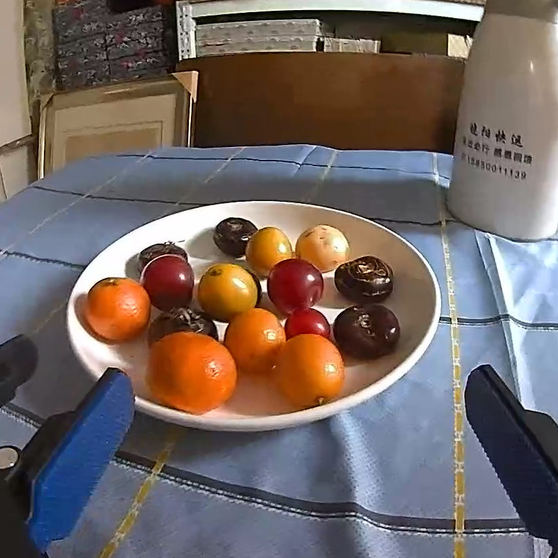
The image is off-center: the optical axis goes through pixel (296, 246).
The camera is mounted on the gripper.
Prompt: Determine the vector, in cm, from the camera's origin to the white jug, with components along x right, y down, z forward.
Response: [21.5, -15.0, 35.4]

